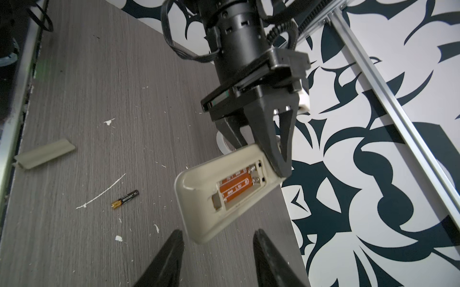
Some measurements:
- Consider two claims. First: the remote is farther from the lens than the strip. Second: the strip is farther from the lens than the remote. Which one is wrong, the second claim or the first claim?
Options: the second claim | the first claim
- the first claim
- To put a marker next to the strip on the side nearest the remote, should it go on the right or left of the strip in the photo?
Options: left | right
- right
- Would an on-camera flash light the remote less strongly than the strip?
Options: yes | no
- no
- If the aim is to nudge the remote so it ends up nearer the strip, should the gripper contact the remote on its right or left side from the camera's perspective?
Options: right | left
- right
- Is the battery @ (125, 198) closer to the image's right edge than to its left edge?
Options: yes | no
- no
